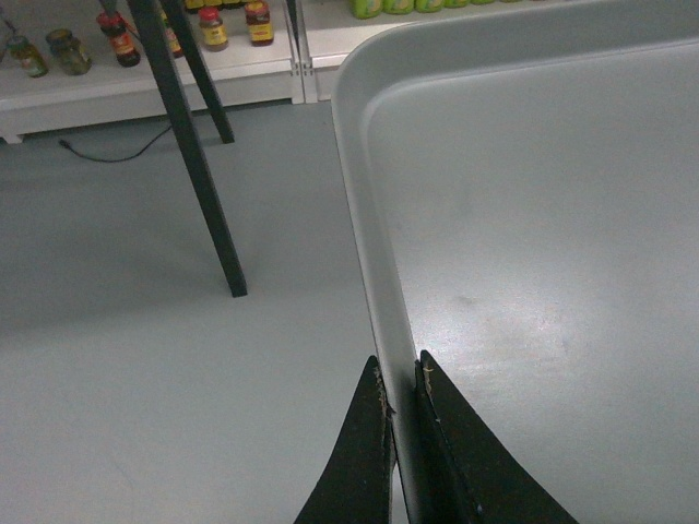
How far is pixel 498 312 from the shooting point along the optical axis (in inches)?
4.26

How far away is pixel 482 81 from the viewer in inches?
5.81

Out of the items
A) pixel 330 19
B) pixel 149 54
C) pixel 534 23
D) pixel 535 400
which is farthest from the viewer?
pixel 330 19

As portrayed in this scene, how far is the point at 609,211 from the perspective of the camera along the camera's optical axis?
0.123 metres

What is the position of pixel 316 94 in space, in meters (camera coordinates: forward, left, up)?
(1.416, 0.131, 0.571)

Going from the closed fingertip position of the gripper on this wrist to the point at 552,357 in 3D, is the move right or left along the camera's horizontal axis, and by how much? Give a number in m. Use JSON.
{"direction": "right", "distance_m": 0.036}

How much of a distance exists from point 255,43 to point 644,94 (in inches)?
54.86

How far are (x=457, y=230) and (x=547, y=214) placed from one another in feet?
0.087

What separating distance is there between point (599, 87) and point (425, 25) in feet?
0.204

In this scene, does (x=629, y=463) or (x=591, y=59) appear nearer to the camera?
(x=629, y=463)

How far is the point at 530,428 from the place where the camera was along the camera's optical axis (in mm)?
101

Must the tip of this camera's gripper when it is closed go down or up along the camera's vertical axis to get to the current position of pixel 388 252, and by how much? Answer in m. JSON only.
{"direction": "up", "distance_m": 0.028}

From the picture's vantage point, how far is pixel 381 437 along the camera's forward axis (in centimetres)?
7.2

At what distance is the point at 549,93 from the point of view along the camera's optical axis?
14.5cm

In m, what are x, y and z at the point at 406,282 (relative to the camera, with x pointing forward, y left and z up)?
(0.114, -0.013, -0.003)

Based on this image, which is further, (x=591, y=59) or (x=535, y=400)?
(x=591, y=59)

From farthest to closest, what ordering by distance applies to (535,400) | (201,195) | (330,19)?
(330,19) → (201,195) → (535,400)

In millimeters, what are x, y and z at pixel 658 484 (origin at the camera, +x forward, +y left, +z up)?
(100, -69, -49)

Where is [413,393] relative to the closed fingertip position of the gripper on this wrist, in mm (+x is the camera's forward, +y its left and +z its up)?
(-12, -3, -2)

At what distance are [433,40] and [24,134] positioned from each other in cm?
169.4

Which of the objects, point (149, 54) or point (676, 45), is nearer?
point (676, 45)

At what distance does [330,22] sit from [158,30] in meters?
0.845

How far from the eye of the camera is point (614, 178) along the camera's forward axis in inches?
5.05

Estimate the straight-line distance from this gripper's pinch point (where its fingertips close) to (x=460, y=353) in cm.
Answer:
1.6

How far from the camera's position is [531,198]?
126 millimetres

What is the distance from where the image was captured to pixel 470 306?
11.0cm
